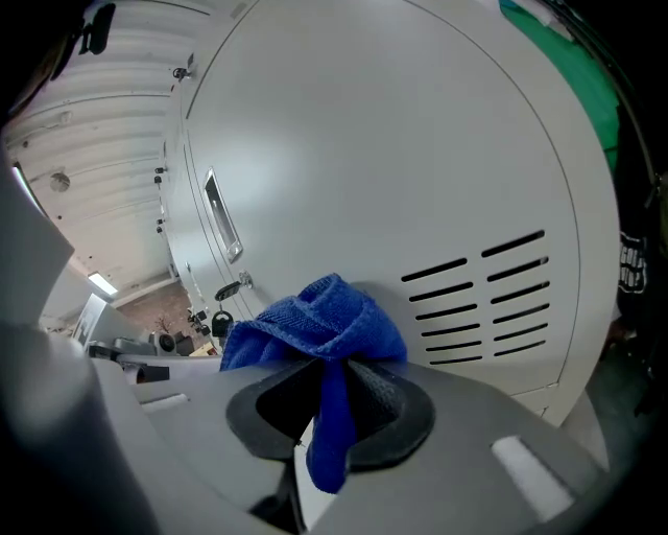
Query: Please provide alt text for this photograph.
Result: A wide-angle view of a gripper holding a blue cloth in front of pale metal locker doors.
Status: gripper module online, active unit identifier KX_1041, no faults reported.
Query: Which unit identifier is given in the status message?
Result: KX_1041
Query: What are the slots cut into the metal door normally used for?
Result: They are normally used to let air circulate through the inside of the locker or cabinet.
Query: How far into the scene is the spot at pixel [325, 351], counting from the camera? [millimetres] Answer in JSON.
Result: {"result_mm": 80}
Query: dist the spot at pixel [339, 332] to the point at [318, 318]? [millimetres] Answer in JSON.
Result: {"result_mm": 14}
Query: please estimate depth for the point at [318, 318]
[millimetres] Answer in JSON.
Result: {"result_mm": 83}
Query: Is the distance from the camera to the spot at pixel [339, 332] smaller than the distance from the camera to the spot at pixel [446, 292]? Answer in JSON.
Result: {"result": false}
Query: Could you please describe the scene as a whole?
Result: A gripper with dark fingertips holds a crumpled blue cloth in front of a row of pale metal lockers, some with keys hanging from their locks. The view appears rotated and strongly curved by the wide-angle lens, with a white ridged ceiling on the left. Some green material and dark items are visible at the upper right.
